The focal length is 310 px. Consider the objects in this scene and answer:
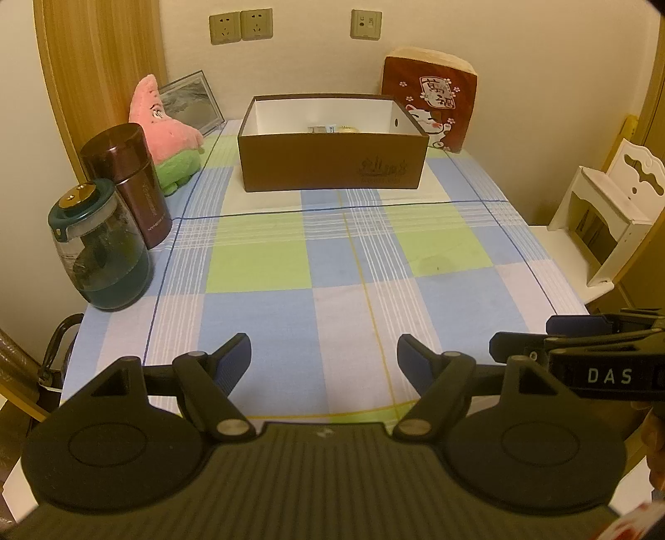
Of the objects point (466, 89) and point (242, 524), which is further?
point (466, 89)

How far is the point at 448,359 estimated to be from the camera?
9.6 cm

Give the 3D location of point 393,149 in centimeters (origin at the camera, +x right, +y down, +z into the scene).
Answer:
(12.3, -20.5, 52.2)

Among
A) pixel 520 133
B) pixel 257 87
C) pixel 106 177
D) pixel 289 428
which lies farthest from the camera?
pixel 520 133

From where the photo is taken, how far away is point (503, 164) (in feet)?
3.46

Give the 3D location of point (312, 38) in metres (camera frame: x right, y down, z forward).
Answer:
(-0.034, -0.613, 0.683)

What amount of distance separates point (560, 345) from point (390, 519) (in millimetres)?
139

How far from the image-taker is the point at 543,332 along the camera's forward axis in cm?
36.5

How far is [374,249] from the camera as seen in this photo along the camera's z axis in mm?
476

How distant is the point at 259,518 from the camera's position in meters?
0.04

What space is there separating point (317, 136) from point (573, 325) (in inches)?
18.08

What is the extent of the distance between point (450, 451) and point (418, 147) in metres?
0.55

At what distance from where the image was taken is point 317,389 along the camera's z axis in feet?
1.05

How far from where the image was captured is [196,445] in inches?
2.02

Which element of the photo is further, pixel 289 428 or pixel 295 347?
pixel 295 347

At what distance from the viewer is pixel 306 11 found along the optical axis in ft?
2.04

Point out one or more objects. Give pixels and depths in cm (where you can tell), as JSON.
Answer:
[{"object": "red cat cushion", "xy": [432, 100], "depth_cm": 64.4}, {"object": "white chair", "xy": [607, 208]}, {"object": "brown open box", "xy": [333, 164], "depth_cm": 54.0}, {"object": "dark red flask", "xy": [133, 183], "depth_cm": 38.1}, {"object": "teal-lidded glass jug", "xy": [100, 249]}]

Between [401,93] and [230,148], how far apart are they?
1.435 ft
